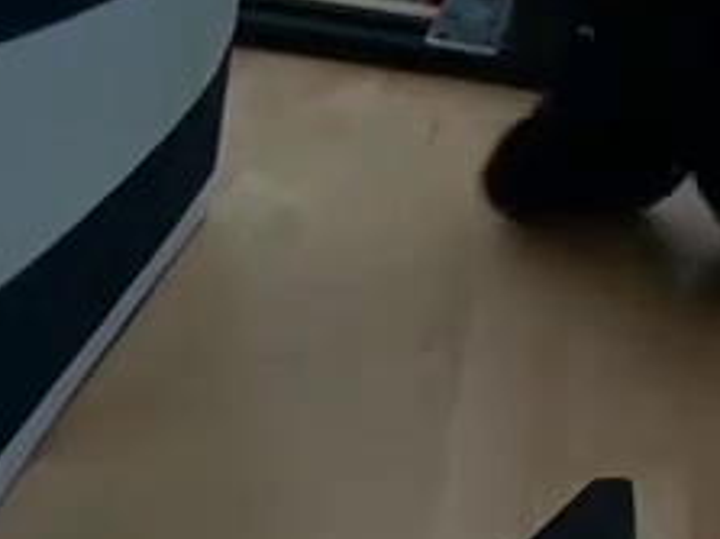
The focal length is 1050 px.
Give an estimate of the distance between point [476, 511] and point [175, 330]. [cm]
roughly 15.4 centimeters
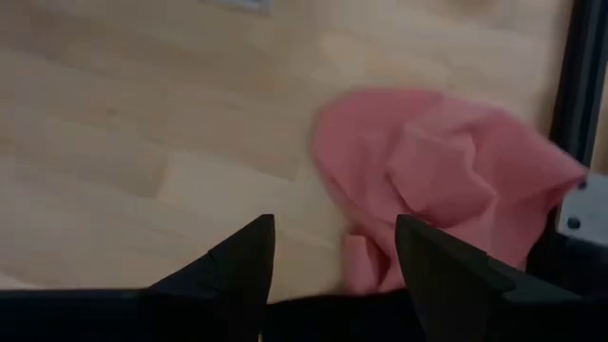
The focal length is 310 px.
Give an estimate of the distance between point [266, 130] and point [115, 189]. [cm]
roughly 13.6 centimeters
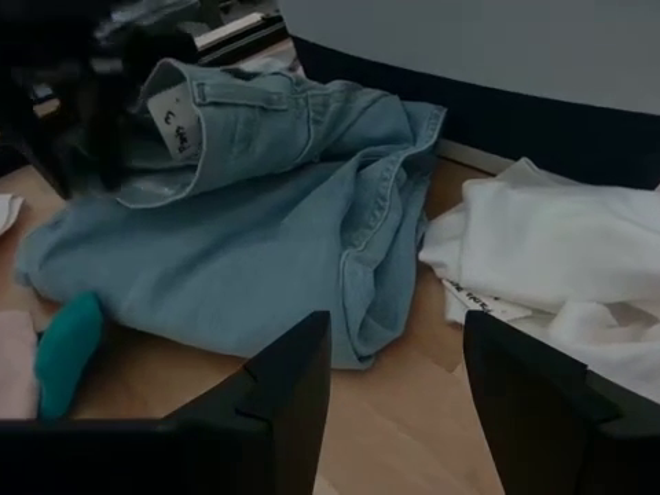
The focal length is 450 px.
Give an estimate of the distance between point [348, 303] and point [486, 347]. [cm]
roughly 15.9 centimeters
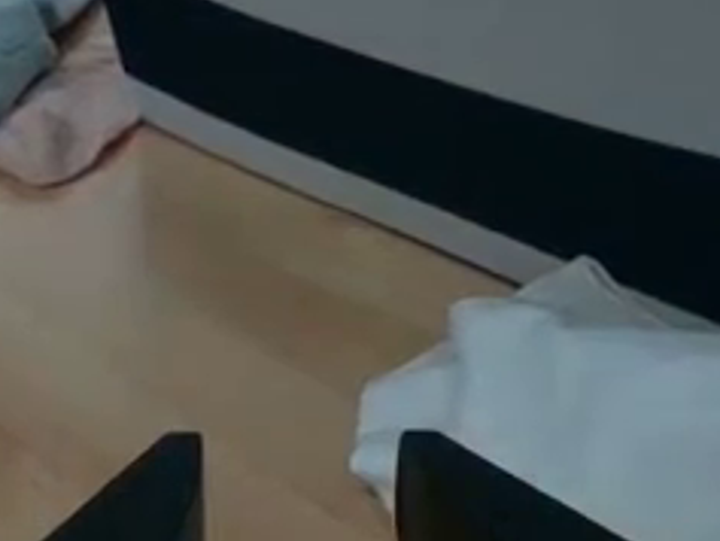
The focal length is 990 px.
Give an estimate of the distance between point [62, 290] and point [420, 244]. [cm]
roughly 15.1 centimeters
